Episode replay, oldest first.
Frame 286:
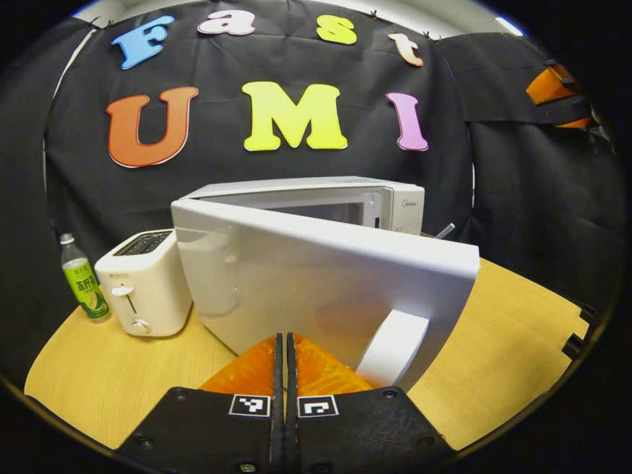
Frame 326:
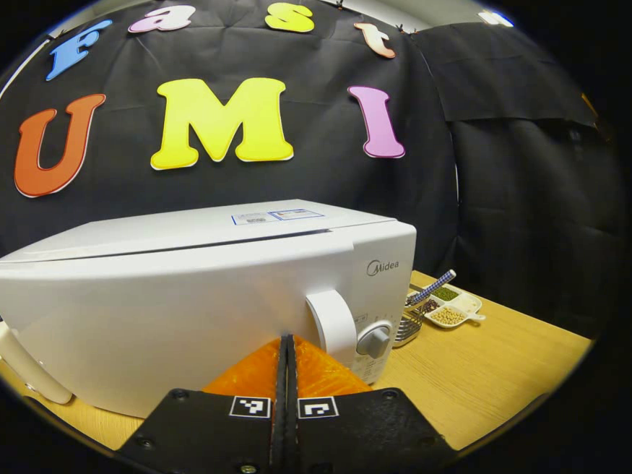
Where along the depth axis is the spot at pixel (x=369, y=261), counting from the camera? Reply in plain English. The spot at pixel (x=369, y=261) has a depth from the camera of 156 mm.
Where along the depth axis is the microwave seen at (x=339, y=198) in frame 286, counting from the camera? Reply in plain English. The distance from the camera to the microwave seen at (x=339, y=198) in frame 286 is 342 mm.
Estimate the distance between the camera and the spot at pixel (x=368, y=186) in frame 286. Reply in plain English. From where the picture was taken, the spot at pixel (x=368, y=186) in frame 286 is about 352 mm away.
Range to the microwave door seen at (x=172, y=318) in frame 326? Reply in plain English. Along the camera's viewing axis, the microwave door seen at (x=172, y=318) in frame 326 is 106 mm out.
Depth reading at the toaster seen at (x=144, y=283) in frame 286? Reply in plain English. The estimated depth of the toaster seen at (x=144, y=283) in frame 286 from the camera is 254 mm.
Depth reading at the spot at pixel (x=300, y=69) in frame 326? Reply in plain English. Looking through the camera, the spot at pixel (x=300, y=69) in frame 326 is about 516 mm away.
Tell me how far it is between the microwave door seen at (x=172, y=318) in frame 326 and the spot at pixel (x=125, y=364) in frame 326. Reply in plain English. Straight-line distance, the microwave door seen at (x=172, y=318) in frame 326 to the spot at pixel (x=125, y=364) in frame 326: 71 mm.
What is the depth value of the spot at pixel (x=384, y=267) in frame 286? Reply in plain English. In camera coordinates, the spot at pixel (x=384, y=267) in frame 286 has a depth of 111 mm.
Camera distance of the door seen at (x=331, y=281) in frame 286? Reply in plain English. The door seen at (x=331, y=281) in frame 286 has a depth from the camera of 132 mm.
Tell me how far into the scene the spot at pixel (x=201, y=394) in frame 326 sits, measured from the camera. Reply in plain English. Seen from the camera, the spot at pixel (x=201, y=394) in frame 326 lies at a depth of 60 mm.
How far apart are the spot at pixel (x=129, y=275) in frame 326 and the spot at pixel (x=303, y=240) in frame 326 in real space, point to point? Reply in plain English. The 3D distance between the spot at pixel (x=129, y=275) in frame 326 and the spot at pixel (x=303, y=240) in frame 326 comes to 105 mm.
